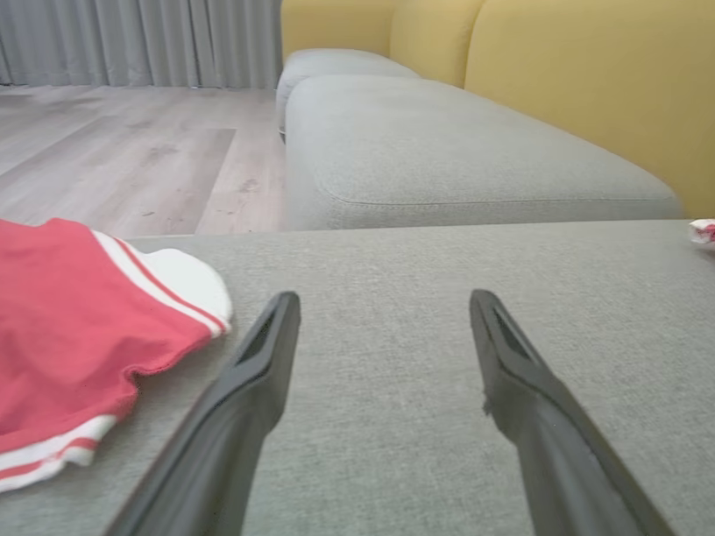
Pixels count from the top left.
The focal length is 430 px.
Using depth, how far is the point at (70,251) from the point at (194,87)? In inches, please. around 136.9 inches
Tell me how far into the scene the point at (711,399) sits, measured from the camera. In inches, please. around 6.9 inches
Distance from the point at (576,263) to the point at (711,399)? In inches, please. around 5.1 inches
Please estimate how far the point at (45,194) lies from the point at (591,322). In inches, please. around 62.7 inches
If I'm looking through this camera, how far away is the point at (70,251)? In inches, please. around 8.6 inches
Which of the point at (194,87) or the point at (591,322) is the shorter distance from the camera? the point at (591,322)
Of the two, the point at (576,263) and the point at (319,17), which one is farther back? the point at (319,17)
